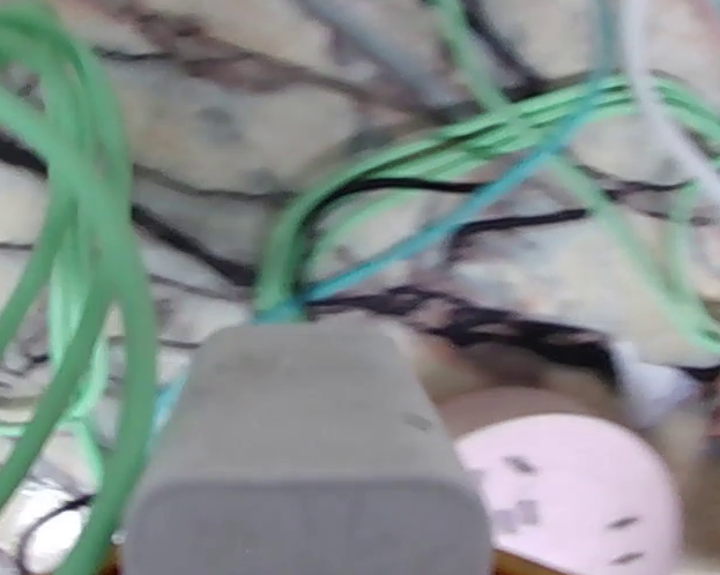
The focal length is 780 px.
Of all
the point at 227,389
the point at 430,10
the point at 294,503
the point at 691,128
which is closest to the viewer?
the point at 294,503

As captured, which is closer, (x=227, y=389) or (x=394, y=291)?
(x=227, y=389)

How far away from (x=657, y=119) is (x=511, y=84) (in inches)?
1.70

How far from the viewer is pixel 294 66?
19.0cm

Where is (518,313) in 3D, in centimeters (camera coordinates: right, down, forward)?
(4.4, 0.8, 21.2)

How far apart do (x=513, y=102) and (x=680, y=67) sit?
0.194ft

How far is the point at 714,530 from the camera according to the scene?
0.24 m

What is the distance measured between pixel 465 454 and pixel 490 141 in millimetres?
82

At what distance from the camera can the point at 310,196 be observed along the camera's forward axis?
195 millimetres

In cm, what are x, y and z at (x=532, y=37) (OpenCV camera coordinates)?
(4.8, -6.8, 20.2)

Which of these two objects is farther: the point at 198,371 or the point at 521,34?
the point at 521,34

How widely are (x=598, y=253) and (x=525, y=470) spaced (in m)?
0.07

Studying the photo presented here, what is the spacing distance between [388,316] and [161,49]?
91mm

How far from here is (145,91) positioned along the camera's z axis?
0.18 meters

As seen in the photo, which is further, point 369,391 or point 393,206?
point 393,206

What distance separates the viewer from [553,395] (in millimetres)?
207

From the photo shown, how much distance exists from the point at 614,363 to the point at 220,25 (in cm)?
14.6

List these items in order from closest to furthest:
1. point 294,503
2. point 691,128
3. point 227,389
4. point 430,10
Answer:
point 294,503 → point 227,389 → point 430,10 → point 691,128

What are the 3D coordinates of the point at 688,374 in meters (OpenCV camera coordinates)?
(0.104, 0.030, 0.227)

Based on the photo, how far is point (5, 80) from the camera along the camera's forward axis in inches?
6.88

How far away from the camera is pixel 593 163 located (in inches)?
8.29

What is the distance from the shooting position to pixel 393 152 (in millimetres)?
198

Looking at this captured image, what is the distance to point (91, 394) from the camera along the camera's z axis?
0.621ft
